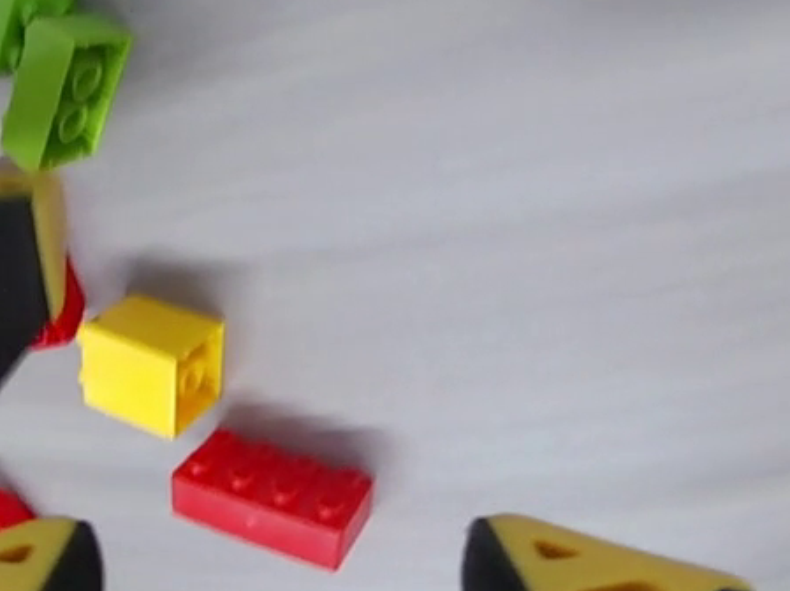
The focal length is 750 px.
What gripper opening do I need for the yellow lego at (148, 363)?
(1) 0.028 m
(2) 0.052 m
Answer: (2)
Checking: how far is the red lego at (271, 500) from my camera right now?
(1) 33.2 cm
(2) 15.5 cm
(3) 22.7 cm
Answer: (3)
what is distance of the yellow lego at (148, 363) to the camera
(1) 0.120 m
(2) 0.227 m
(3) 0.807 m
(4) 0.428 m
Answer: (2)
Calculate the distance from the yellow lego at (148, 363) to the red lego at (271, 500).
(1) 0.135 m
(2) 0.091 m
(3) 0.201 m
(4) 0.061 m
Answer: (4)
